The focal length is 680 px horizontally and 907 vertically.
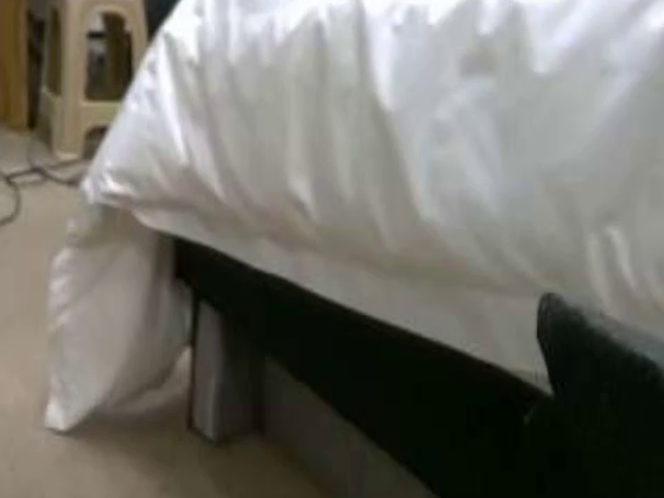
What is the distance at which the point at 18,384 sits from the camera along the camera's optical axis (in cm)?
105.0

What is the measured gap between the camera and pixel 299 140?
0.681m

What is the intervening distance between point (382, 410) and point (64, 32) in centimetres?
187.8

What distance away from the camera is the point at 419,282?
585 millimetres

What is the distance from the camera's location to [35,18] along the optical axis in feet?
8.302

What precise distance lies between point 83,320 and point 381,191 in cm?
55.8

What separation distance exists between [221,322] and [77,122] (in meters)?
1.505

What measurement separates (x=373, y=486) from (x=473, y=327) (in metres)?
0.369

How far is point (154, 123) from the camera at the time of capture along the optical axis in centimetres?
85.1

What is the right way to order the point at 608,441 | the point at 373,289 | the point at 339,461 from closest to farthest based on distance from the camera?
the point at 608,441, the point at 373,289, the point at 339,461

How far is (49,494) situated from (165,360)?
0.778ft

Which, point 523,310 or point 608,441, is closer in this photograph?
point 608,441

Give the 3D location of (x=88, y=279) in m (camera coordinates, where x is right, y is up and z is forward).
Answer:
(-0.355, -0.033, 0.962)

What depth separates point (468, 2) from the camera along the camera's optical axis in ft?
1.850

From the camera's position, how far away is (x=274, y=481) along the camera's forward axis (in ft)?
3.106

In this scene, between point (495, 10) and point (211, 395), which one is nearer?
point (495, 10)

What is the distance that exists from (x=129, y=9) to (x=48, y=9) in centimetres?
33.4

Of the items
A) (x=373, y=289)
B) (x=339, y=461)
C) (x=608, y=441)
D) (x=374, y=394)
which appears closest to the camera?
(x=608, y=441)

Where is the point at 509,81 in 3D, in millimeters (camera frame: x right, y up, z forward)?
(123, 87, 527)

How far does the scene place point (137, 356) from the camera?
0.982m

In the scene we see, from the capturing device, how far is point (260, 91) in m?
0.724

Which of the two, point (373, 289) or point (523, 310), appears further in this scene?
point (373, 289)

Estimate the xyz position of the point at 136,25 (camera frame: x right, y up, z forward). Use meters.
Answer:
(-0.666, 0.570, 2.307)
